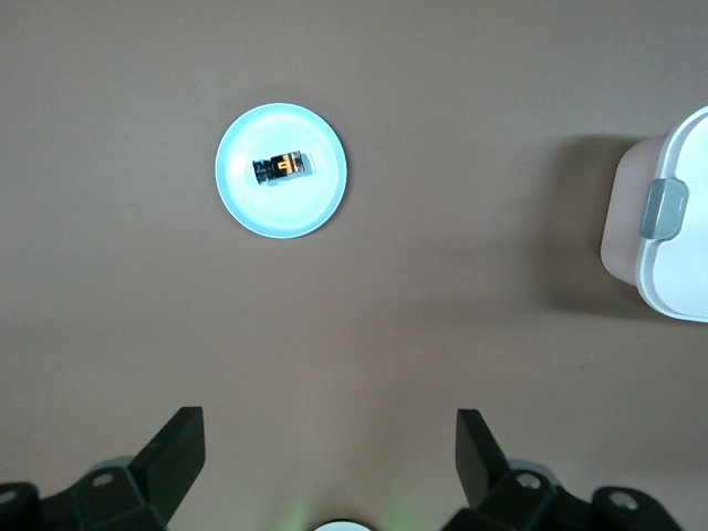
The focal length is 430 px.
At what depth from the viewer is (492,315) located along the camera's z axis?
64.1 centimetres

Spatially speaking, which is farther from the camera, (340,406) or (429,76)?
(340,406)

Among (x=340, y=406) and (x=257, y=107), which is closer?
(x=257, y=107)

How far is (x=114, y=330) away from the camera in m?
0.663

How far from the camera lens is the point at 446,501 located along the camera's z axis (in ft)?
2.290

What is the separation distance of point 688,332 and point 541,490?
70.2 cm

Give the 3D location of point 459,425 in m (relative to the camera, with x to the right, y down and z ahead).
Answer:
(0.035, 0.053, 0.147)

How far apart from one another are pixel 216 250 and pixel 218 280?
0.148 ft

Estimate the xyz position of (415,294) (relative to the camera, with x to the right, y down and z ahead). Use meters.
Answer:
(0.086, 0.037, 0.640)

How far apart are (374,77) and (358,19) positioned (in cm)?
7.9

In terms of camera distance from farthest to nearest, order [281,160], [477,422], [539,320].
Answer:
1. [539,320]
2. [281,160]
3. [477,422]

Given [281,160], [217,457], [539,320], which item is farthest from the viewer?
[217,457]

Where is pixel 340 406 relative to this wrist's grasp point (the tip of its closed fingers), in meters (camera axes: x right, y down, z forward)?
(-0.017, 0.152, 0.510)

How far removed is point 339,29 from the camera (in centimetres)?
57.9

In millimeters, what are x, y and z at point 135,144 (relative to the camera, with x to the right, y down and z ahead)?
(-320, -182, 614)

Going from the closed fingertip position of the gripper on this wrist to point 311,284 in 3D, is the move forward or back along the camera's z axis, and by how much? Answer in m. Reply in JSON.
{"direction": "forward", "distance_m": 0.477}

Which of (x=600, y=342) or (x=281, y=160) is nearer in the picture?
(x=281, y=160)

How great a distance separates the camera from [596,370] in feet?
2.137

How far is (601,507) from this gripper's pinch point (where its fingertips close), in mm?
95

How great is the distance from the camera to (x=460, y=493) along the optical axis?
69.5 cm

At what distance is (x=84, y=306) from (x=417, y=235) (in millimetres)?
522

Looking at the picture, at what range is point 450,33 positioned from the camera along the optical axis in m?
0.576

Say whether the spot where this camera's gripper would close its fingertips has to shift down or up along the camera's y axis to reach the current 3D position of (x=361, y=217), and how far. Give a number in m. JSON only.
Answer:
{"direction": "up", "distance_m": 0.139}

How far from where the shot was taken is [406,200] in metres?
0.616

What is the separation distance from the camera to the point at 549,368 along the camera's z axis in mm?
653

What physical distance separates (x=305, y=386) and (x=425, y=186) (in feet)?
1.163

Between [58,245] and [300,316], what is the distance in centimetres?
38.2
